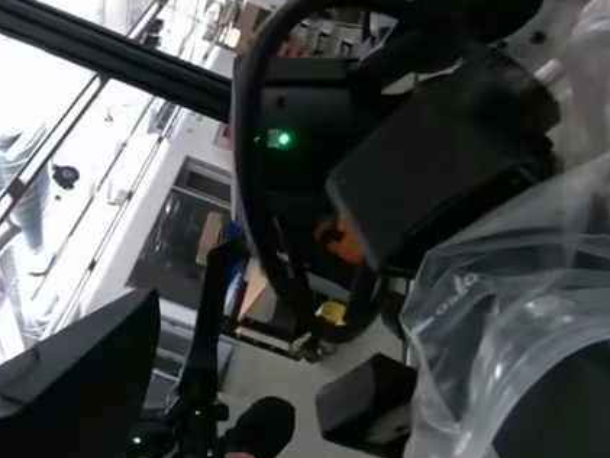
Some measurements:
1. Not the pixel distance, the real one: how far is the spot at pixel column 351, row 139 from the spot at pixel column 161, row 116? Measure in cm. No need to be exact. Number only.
414
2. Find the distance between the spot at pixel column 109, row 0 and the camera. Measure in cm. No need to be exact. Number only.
364
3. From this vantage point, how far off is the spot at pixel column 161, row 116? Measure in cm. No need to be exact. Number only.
400
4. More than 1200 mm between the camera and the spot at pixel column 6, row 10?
No.
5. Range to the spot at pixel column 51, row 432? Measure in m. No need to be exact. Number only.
0.06
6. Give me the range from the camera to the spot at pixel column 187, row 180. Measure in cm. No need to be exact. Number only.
400
